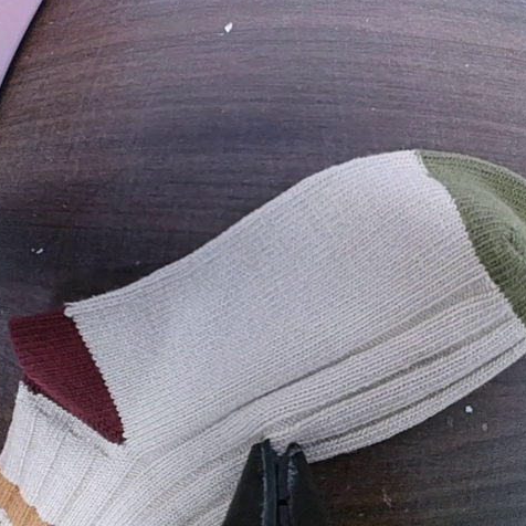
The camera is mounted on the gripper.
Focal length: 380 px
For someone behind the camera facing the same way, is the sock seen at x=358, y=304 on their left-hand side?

no

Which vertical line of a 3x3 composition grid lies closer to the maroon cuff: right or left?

left

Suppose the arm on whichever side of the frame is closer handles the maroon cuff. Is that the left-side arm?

yes

